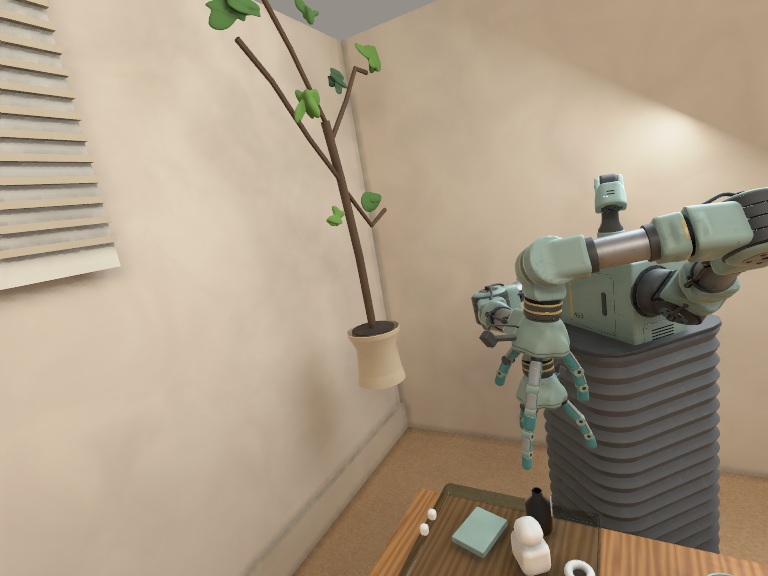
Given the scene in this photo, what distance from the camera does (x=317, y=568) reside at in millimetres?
1786

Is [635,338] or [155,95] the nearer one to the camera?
[635,338]

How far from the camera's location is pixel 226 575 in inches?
59.81

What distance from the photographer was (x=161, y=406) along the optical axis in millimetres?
1332

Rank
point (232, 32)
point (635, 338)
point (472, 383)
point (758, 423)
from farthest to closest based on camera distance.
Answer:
point (472, 383)
point (758, 423)
point (232, 32)
point (635, 338)

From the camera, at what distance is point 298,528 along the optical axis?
1819 mm

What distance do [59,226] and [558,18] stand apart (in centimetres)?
207.1

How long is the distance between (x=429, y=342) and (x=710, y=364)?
161.2 cm

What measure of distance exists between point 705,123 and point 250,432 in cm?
225.0

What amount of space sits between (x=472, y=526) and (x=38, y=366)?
45.56 inches

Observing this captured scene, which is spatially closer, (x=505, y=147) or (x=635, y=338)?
(x=635, y=338)

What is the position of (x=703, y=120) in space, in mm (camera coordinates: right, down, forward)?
(1314, -689, 1669)

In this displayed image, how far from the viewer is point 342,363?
221.2cm

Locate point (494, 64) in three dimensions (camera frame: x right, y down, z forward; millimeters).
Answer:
(540, -1091, 1982)

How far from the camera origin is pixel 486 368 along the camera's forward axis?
240.5 cm

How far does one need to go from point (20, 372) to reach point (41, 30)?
872 millimetres

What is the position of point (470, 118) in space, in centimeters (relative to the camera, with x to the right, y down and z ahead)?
(44.7, -87.6, 209.7)

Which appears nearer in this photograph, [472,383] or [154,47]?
[154,47]

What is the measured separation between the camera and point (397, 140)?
7.589 feet

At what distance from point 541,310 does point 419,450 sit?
2.104 m

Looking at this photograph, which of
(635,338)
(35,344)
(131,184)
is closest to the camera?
(635,338)

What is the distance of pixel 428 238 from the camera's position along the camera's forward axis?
2373mm

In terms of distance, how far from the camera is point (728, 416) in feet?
6.191
